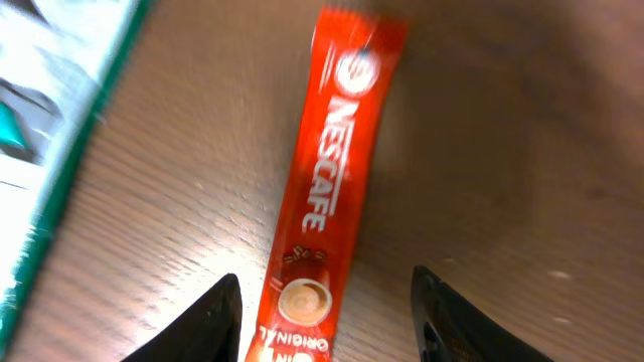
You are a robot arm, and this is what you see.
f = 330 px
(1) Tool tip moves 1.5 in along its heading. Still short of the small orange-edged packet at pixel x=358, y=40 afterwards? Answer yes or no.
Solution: yes
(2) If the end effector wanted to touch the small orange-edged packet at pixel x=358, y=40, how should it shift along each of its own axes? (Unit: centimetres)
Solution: Go 1.4 cm right, 6.8 cm up and 5.7 cm forward.
